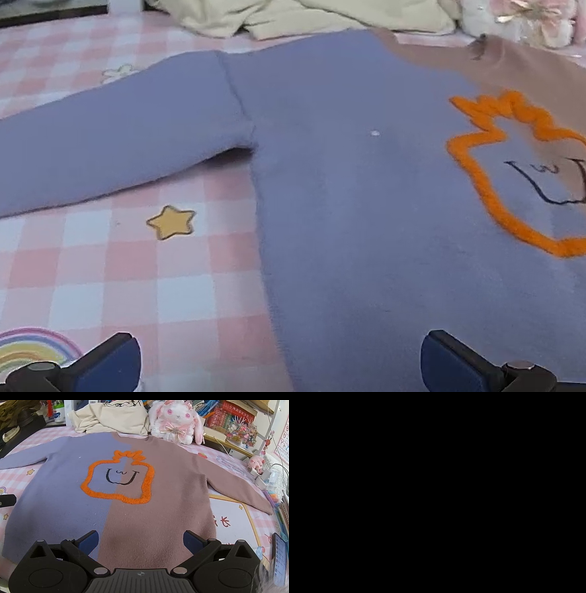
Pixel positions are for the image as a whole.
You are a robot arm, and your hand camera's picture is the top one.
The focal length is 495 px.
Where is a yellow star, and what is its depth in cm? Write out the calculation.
Location: (169, 221)
Edges: (149, 226), (193, 216)
Apparent span = sqrt((193 - 149)^2 + (226 - 216)^2) = 45 px
True span: about 2.5 cm
Distance = focal length * true span / apparent span = 495 * 2.5 / 45 = 27.5 cm
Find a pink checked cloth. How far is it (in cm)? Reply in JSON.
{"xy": [29, 272], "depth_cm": 22.6}
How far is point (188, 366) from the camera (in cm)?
19.6
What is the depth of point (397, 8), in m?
0.48
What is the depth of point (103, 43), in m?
0.43
